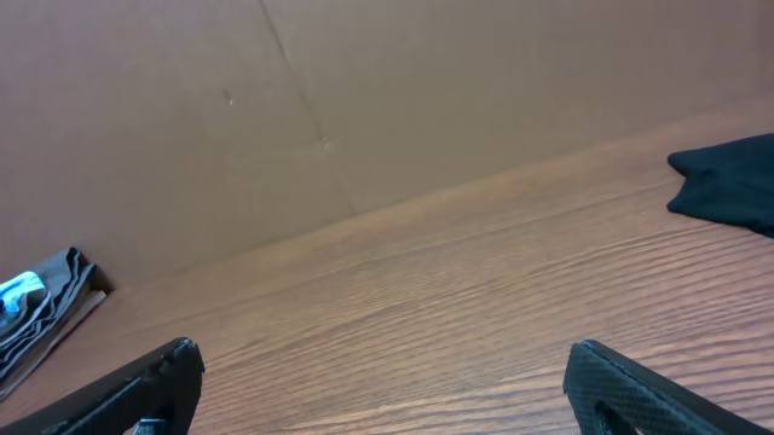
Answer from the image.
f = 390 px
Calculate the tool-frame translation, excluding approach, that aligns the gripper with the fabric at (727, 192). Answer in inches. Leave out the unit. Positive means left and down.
(-13.2, 2.6)
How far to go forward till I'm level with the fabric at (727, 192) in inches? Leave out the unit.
11.3
